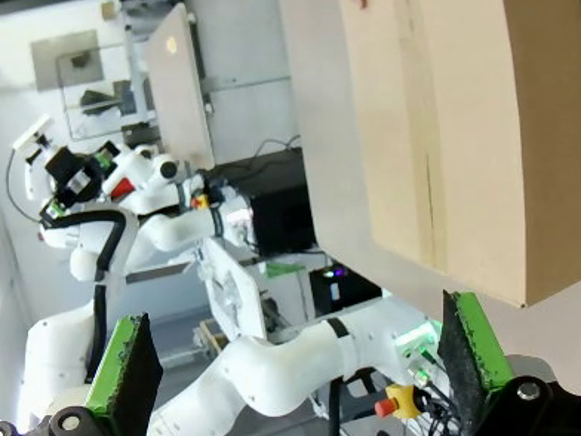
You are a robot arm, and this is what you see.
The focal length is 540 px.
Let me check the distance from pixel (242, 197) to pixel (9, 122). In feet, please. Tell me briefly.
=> A straight line from pixel (242, 197) to pixel (9, 122) would be 15.3 ft long.
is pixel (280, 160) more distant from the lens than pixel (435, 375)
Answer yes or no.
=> yes
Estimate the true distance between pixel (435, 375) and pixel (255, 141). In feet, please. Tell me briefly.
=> The distance from pixel (435, 375) to pixel (255, 141) is 9.9 ft.
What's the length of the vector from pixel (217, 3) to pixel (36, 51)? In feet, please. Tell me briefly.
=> Going straight from pixel (217, 3) to pixel (36, 51) covers 9.0 ft.
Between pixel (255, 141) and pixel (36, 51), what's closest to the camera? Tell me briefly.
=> Of pixel (255, 141) and pixel (36, 51), the lower depth value goes to pixel (255, 141).
